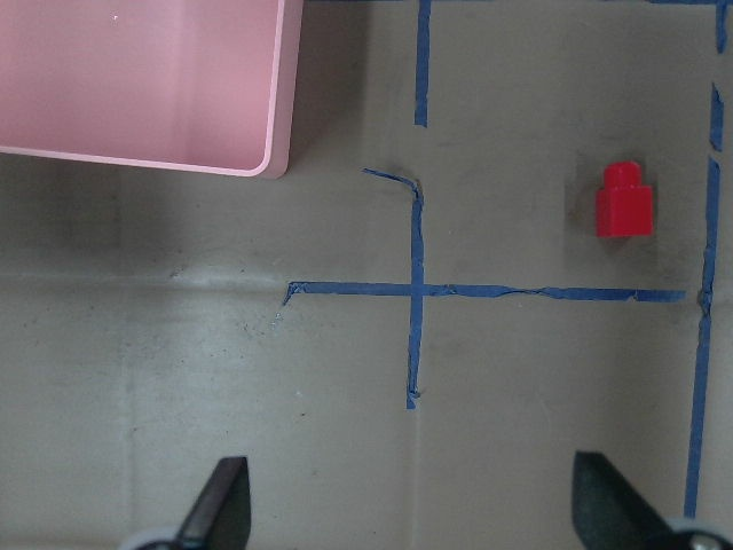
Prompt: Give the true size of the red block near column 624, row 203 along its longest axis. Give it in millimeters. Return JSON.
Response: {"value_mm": 59}

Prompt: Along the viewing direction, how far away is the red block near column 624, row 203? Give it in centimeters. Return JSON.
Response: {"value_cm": 40.4}

